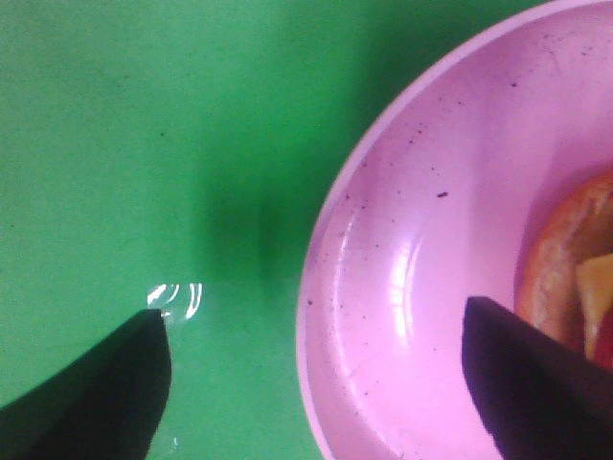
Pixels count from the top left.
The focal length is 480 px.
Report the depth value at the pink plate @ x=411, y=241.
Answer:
0.17 m
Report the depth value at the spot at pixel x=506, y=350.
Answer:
0.10 m
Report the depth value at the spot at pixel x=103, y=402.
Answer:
0.10 m
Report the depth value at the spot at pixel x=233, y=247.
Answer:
0.17 m
